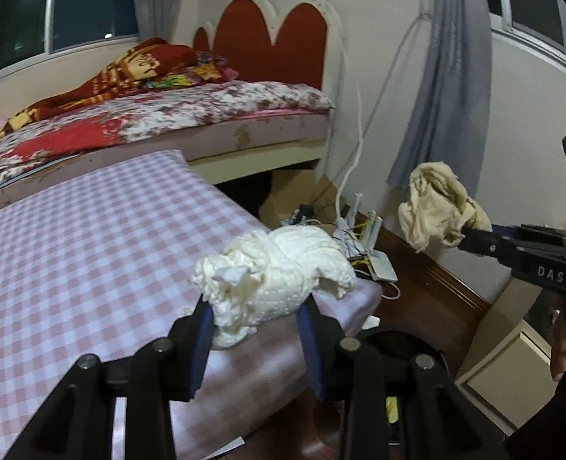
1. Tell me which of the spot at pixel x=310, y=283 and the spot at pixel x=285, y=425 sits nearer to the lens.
Going with the spot at pixel x=310, y=283.
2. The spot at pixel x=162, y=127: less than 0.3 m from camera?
nope
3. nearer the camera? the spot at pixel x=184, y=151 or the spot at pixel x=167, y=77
The nearer one is the spot at pixel x=184, y=151.
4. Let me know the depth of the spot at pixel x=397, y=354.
That's 0.471 m.
